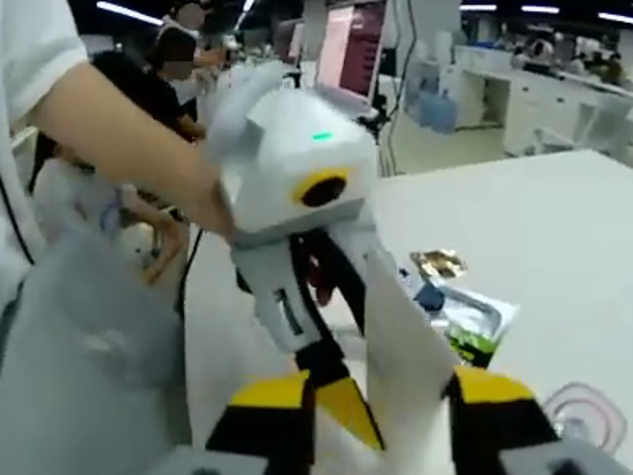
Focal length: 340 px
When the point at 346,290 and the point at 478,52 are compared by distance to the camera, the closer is the point at 346,290.
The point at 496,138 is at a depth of 3125 mm.
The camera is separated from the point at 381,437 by 159 mm.
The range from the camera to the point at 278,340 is 168 mm.
